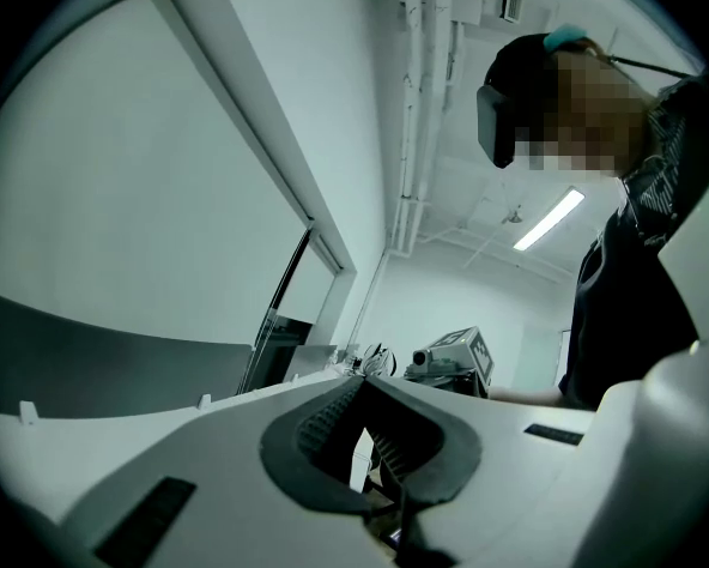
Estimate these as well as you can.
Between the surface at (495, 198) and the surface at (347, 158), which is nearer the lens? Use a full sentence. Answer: Depth-wise, of the surface at (347, 158) and the surface at (495, 198), the nearer is the surface at (347, 158).
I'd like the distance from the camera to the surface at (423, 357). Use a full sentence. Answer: The z-distance from the camera to the surface at (423, 357) is 22.9 centimeters.
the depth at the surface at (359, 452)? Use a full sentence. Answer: The distance from the camera to the surface at (359, 452) is 55.6 centimeters.
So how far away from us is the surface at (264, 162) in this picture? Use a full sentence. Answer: The picture puts the surface at (264, 162) at a depth of 63.9 centimeters.
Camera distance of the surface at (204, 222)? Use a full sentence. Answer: By my estimate, the surface at (204, 222) is 50.5 centimeters from the camera.
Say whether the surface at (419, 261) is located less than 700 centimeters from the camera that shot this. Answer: yes
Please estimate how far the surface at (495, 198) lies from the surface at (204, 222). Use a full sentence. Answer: The surface at (495, 198) and the surface at (204, 222) sit about 314.6 centimeters from each other.
